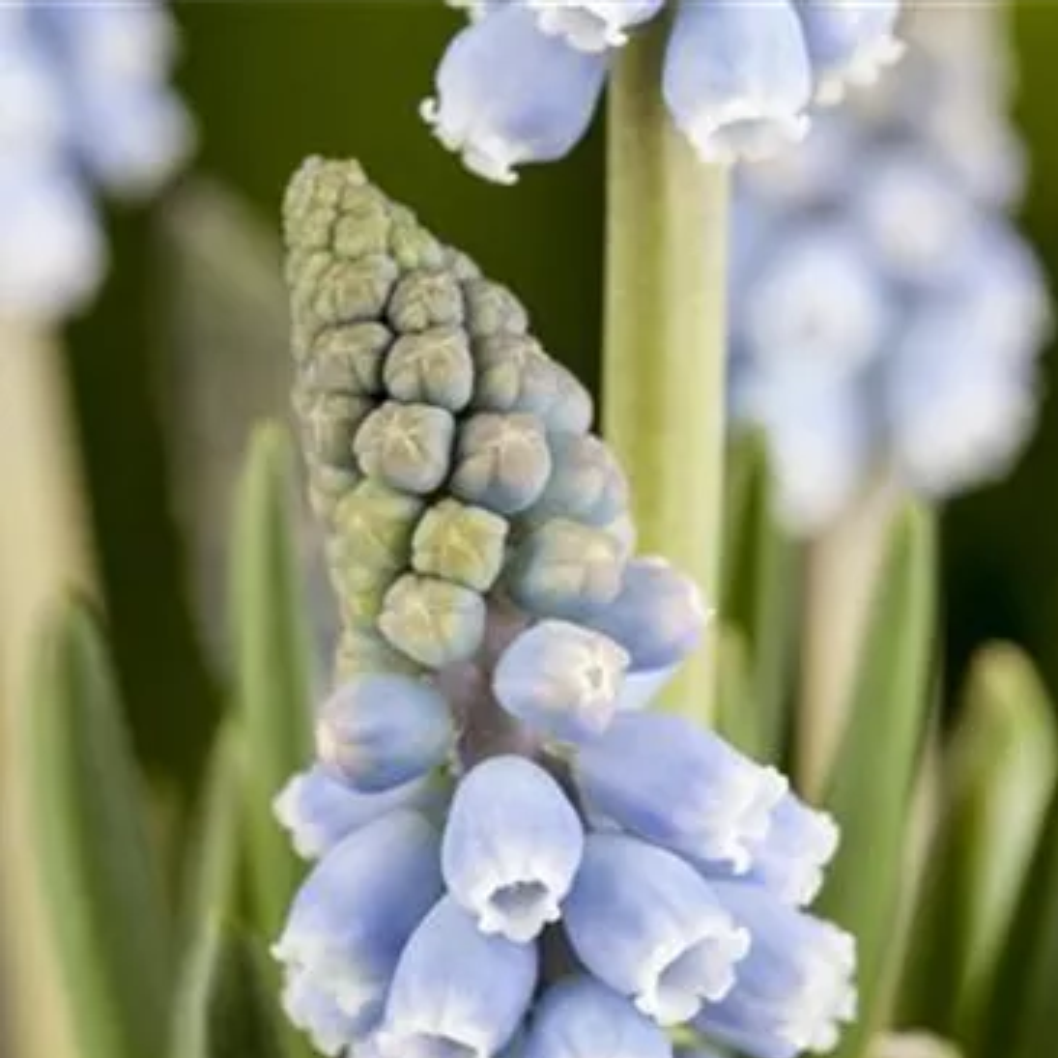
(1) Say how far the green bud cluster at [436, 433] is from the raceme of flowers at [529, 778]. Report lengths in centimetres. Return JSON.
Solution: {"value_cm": 1.0}
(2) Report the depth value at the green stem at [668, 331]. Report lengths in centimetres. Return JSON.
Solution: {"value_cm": 14.8}
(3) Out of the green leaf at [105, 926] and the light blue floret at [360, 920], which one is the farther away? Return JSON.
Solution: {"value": "green leaf"}
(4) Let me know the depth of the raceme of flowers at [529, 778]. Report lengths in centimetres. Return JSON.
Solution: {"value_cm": 13.5}
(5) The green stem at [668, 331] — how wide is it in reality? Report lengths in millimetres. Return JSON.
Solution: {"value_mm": 4}
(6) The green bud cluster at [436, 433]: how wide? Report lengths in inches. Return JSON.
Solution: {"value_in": 0.3}
